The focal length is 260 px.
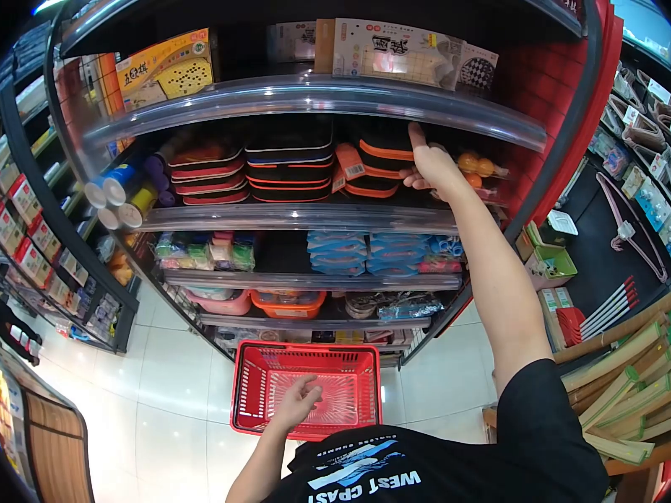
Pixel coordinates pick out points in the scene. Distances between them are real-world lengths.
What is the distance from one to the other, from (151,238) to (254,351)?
1.636 ft

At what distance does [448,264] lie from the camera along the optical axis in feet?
2.257

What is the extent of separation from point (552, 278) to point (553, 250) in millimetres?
344

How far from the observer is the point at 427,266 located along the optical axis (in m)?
0.678

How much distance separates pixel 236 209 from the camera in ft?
1.726

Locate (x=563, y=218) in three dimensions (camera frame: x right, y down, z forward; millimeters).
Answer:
(1766, -268, 1403)

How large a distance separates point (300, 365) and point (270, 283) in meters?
0.384

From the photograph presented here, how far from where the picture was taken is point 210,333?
101.1 cm

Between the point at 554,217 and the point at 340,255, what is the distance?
5.956 feet

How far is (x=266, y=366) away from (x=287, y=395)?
49.5 centimetres

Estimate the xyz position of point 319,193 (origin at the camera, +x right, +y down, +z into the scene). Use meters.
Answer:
(-0.033, -0.116, 0.510)

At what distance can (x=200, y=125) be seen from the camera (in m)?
0.551

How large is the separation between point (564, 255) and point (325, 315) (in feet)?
6.271

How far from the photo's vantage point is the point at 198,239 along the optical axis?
613mm

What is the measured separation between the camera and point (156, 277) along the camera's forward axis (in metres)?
0.689

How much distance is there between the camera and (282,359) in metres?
0.894

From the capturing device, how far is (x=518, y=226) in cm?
45.1

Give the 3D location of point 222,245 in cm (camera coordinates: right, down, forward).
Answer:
(-29.1, -1.6, 61.9)
